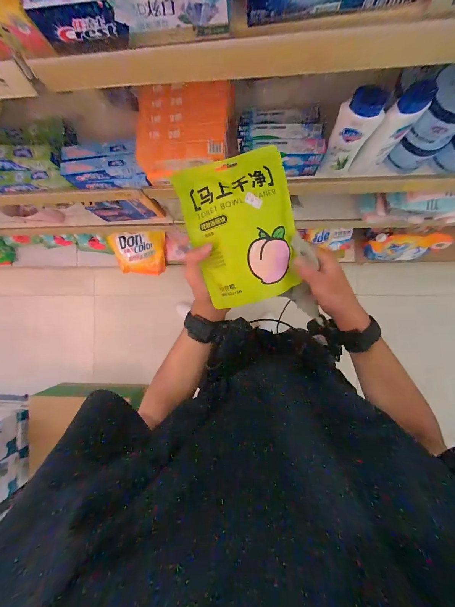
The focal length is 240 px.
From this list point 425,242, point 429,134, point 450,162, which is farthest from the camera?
point 425,242

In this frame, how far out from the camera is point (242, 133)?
0.534 meters

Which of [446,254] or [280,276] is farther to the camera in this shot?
[446,254]

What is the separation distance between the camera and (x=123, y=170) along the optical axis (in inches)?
23.45

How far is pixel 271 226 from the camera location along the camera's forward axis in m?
0.302

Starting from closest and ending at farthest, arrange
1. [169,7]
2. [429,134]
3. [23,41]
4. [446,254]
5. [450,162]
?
[169,7]
[23,41]
[429,134]
[450,162]
[446,254]

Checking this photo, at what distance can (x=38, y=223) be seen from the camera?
0.997 meters

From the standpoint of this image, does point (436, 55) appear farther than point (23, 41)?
Yes

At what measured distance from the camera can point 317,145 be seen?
529 millimetres

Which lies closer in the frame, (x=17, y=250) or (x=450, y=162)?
(x=450, y=162)

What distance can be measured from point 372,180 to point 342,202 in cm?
17.3

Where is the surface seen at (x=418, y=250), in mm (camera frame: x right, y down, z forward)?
(890, -248, 1132)

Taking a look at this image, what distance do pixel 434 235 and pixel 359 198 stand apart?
533 millimetres

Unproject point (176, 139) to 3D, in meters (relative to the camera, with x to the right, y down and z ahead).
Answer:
(-0.111, -0.359, 0.534)

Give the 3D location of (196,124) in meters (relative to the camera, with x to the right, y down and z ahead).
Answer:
(-0.065, -0.380, 0.517)

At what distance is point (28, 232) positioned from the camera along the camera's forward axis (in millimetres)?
1186

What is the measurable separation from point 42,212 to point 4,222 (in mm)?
154

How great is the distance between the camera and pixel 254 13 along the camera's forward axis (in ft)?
0.875

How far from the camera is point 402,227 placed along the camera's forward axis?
992 millimetres

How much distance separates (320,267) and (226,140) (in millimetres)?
391

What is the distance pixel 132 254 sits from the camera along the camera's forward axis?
3.957ft

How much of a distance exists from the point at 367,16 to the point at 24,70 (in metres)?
0.429

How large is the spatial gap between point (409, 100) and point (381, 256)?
86.4 centimetres
